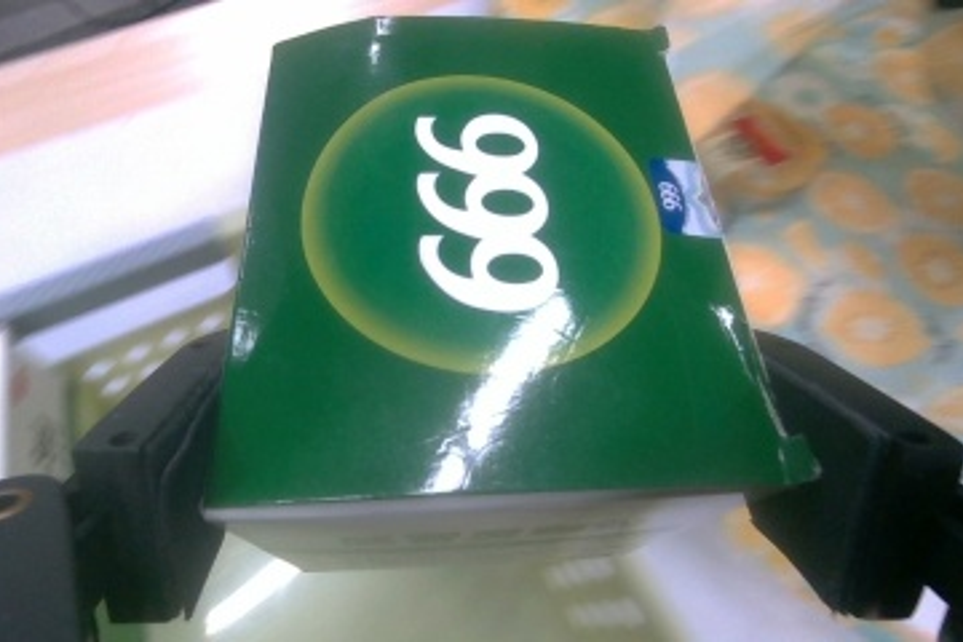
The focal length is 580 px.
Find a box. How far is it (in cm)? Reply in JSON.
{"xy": [496, 402], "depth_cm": 6.9}
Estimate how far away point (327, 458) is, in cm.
6.6
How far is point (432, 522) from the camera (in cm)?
7.2
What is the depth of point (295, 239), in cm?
7.9
